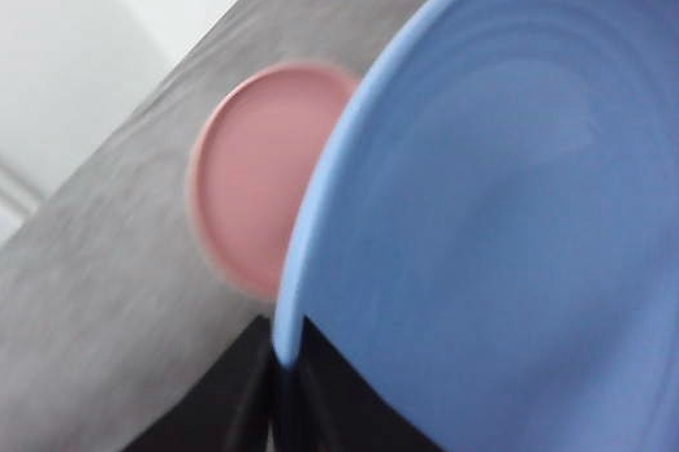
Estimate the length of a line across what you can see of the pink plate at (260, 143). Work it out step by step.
Actual span ≈ 17.0 cm
Edge pixels: (218, 265), (295, 62)
Span in the image = √((295 - 218)² + (265 - 62)²) = 217 px
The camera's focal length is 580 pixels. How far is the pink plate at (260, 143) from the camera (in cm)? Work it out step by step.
Distance = focal length · actual span / span in the image = 580 · 17.0 / 217 = 45.4 cm
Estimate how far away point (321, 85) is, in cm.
48.2
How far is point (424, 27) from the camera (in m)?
0.13
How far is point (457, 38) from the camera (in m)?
0.14
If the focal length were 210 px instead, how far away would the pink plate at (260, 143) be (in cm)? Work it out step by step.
Distance = focal length · actual span / span in the image = 210 · 17.0 / 217 = 16.5 cm
